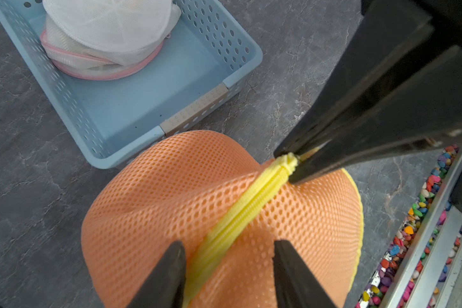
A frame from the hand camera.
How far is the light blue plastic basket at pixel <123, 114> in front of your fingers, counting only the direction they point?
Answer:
about 20.3 centimetres
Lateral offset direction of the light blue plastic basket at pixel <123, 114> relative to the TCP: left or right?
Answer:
left
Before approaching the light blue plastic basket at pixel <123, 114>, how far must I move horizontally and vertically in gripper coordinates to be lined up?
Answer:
left by 13.8 centimetres and down by 2.3 centimetres
